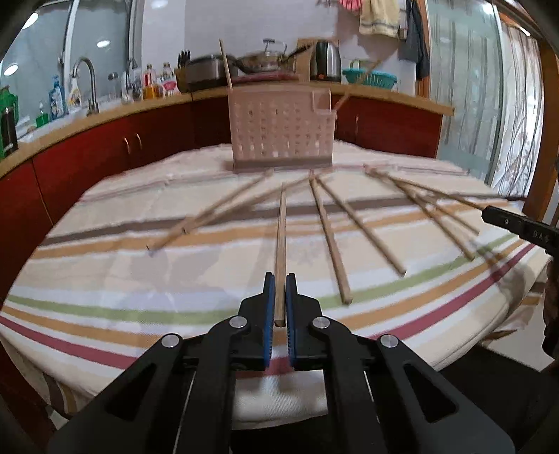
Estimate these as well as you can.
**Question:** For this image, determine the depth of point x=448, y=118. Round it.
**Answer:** ~107 centimetres

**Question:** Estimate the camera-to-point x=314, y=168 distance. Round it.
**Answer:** ~38 centimetres

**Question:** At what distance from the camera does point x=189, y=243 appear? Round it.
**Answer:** ~21 centimetres

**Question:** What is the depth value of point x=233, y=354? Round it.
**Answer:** ~6 centimetres

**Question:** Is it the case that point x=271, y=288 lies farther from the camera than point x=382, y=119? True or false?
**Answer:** false

